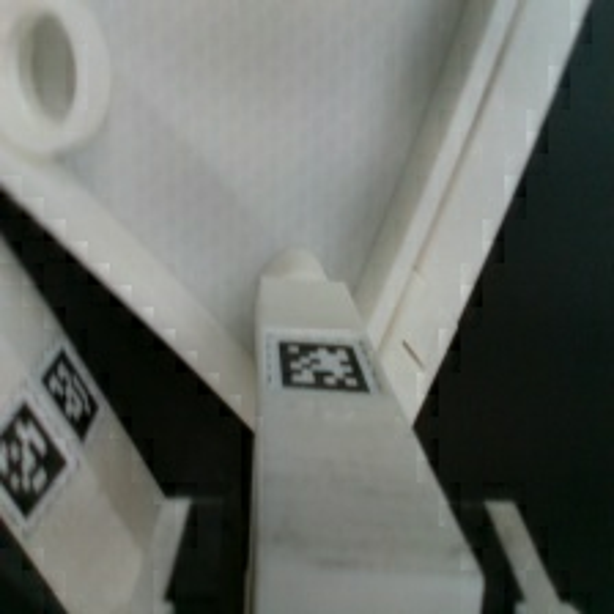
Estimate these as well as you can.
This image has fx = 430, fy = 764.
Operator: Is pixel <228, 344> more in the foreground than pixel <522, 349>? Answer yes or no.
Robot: Yes
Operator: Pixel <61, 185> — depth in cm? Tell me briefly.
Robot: About 15.7 centimeters from the camera.
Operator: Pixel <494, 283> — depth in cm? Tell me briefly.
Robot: Estimated at 20.0 centimeters.
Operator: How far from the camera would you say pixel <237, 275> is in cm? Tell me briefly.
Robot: The depth is 18.2 centimeters.
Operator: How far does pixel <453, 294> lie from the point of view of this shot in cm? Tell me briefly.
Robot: It's about 16.7 centimeters away.
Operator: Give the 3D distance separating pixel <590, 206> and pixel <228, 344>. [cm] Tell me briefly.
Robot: 16.9 centimeters
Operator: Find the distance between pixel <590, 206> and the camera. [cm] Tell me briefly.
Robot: It's 20.1 centimeters away.
